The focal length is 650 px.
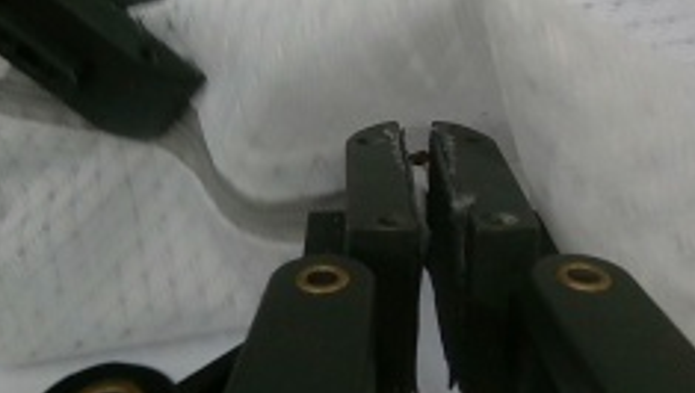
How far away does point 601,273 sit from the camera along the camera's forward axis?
6.9 centimetres

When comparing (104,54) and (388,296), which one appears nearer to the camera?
(388,296)

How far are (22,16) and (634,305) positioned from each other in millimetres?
103

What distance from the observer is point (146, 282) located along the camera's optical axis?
14.3cm

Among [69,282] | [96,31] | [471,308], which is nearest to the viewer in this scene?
[471,308]

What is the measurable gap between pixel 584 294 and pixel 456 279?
1.7 centimetres

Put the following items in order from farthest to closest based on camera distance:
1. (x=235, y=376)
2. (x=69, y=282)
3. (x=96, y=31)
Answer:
(x=69, y=282) > (x=96, y=31) > (x=235, y=376)

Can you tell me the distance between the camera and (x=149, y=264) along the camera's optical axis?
142mm

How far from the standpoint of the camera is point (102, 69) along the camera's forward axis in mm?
108

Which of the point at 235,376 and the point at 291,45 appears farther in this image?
the point at 291,45

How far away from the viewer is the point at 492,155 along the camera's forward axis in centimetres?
9.2

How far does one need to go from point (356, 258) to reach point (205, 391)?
0.023 meters

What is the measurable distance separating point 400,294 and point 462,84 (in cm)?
5.4

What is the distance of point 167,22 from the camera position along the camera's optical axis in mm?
121

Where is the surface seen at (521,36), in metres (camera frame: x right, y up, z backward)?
(0.030, 0.027, -0.106)

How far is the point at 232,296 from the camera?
5.49 inches

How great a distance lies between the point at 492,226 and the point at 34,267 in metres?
0.118

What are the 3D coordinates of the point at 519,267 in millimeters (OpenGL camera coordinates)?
(20, -8, -75)

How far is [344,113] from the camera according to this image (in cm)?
12.1

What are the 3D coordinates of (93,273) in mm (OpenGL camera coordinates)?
(-57, -17, -148)

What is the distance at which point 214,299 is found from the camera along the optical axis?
0.459ft

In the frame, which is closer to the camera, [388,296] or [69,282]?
[388,296]
